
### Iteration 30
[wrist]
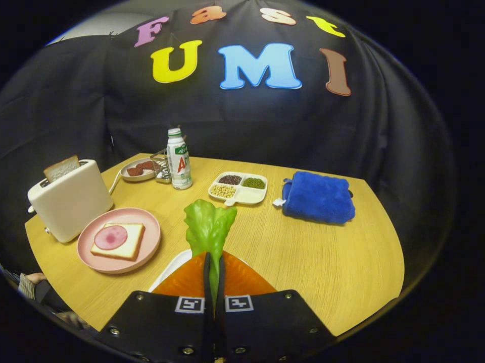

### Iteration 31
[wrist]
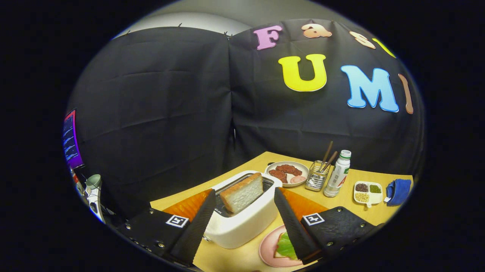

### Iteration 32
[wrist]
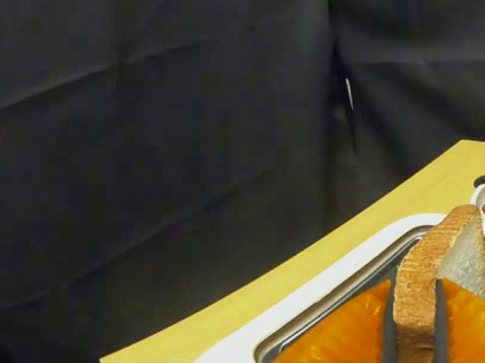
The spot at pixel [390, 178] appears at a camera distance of 39 inches.
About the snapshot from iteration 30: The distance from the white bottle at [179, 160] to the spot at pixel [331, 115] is 26 inches.
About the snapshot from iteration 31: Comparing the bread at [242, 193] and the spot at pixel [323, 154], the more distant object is the spot at pixel [323, 154].
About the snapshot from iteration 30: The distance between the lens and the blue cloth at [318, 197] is 15 inches.
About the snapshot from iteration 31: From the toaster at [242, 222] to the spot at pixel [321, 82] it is 32 inches.
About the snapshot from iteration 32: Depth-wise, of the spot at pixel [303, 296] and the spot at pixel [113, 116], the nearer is the spot at pixel [303, 296].
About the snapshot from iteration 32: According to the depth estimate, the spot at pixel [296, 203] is 39 inches from the camera.
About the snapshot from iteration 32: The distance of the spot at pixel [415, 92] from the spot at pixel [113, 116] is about 26 inches.
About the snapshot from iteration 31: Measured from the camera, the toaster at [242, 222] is 6 inches away.
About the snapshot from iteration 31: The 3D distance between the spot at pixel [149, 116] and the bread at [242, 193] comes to 29 inches.
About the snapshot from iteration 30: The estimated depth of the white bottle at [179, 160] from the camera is 18 inches.
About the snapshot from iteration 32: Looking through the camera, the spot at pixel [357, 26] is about 34 inches away.
